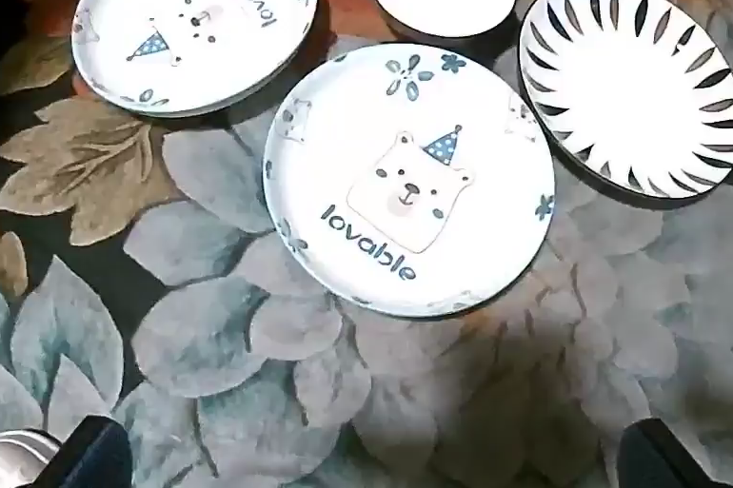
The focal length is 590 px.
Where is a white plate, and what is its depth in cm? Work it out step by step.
Position in the image: (406, 169)
Opposite edges: (274, 123), (543, 235)
Apparent size = √((543 - 274)² + (235 - 123)²) = 291 px
Real size ≈ 18.6 cm
Distance = focal length · real size / apparent size = 590 · 18.6 / 291 = 37.7 cm
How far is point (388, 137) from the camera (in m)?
0.396
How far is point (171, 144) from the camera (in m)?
0.391
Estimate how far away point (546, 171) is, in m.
0.367
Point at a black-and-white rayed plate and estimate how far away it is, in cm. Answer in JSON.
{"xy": [628, 84], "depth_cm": 43.1}
